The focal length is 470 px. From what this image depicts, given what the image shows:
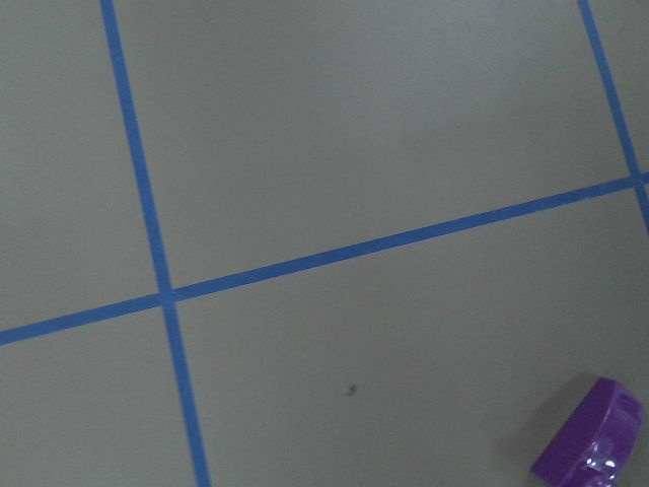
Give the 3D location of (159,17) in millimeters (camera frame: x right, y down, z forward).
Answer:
(-133, -183, 378)

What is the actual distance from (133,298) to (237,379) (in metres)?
0.099

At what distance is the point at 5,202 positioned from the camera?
0.353m

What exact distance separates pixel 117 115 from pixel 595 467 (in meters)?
0.446

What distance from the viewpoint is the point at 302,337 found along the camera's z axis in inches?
14.33

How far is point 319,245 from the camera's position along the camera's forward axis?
37.2cm

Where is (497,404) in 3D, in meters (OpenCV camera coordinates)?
(0.137, 0.125, 0.374)

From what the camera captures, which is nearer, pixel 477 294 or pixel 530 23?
pixel 477 294

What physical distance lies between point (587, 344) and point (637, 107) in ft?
0.696

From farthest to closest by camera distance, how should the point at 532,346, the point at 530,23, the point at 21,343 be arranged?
the point at 530,23 → the point at 532,346 → the point at 21,343

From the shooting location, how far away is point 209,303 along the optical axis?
1.180 feet

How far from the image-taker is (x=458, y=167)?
0.390 meters

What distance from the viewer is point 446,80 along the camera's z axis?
39.6 cm

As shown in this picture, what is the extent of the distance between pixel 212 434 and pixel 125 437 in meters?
0.063

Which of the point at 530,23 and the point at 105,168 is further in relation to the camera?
the point at 530,23

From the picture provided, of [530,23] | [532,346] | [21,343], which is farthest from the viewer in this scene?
[530,23]

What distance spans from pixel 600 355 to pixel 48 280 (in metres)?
0.438

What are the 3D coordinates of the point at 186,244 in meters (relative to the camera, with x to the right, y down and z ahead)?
(-0.107, -0.002, 0.362)

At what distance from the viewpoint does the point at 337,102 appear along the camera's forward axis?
0.385 m

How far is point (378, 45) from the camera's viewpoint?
0.394 m

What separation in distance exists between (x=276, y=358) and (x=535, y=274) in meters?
0.221

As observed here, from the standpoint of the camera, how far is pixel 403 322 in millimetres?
373

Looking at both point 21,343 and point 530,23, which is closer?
point 21,343
